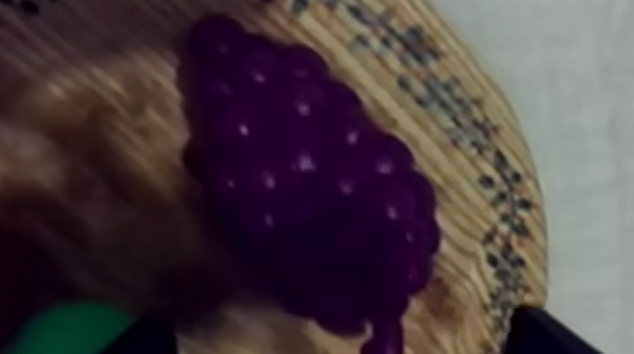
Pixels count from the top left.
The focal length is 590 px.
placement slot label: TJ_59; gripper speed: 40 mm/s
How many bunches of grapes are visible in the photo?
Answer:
There is one bunch of grapes.
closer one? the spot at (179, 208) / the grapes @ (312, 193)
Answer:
The grapes @ (312, 193) is nearer.
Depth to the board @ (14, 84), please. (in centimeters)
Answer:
I'd estimate 19.7 cm.
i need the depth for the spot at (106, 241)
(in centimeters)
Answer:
Looks like 21.5 cm.
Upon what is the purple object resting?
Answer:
The purple object is resting on a round, wood-patterned board.
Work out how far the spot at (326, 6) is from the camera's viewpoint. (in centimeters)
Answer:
Its depth is about 21.6 cm.
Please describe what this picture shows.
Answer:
The picture shows a toy-like bunch of purple grapes lying on a round, wood-patterned surface with a decorative border, with part of a green object visible at the lower left.
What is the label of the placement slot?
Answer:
TJ_59
